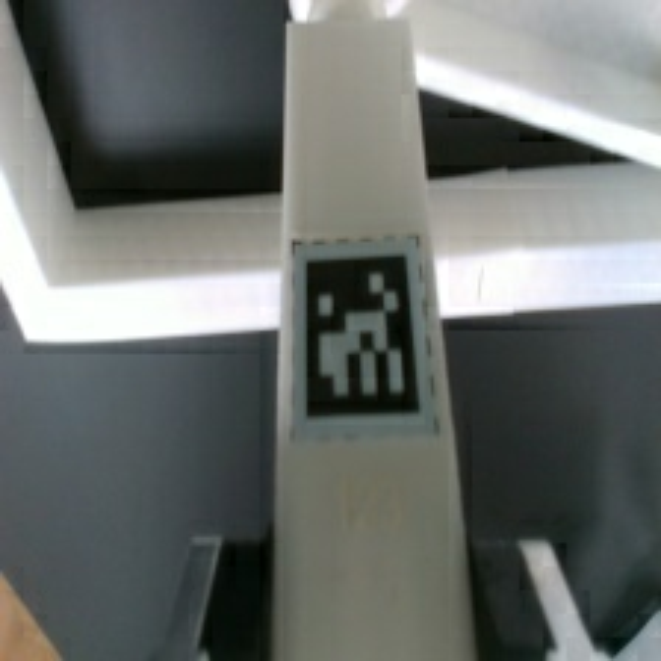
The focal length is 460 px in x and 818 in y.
[request] Could you estimate how far the leg at [361, 326] is from the camera? Answer in a sentence.
[reply] It's roughly 3.3 in from the lens.
[request] Estimate how far the leg at [361, 326] lies from the point at [258, 388] in the physical scene. Tell me briefly.
[reply] Around 8.1 in, point to point.
[request] The point at [514, 520] further away than the point at [464, 128]?
[reply] Yes.
[request] From where this photo was taken, how far away is the point at [349, 423]? Tell me briefly.
[reply] 3.1 in or so.
[request] How long would a straight line from the point at [349, 423] to the point at [252, 213] be? Tell me briefly.
[reply] About 5.8 in.
[request] The point at [258, 388] closer than the point at [491, 243]?
[reply] No.
[request] Quick one: depth of the point at [252, 213]? Tell me briefly.
[reply] 8.5 in.
